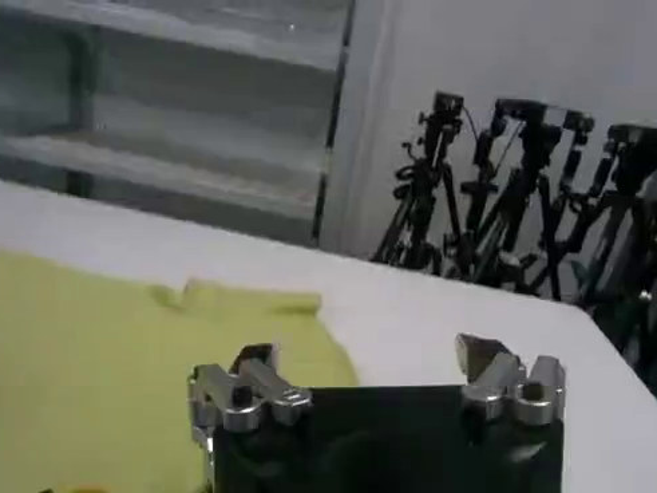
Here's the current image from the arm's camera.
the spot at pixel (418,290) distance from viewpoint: 601 millimetres
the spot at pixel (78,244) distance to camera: 573 millimetres
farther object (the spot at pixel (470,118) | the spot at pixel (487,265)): the spot at pixel (470,118)
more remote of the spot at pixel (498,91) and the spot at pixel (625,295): the spot at pixel (498,91)
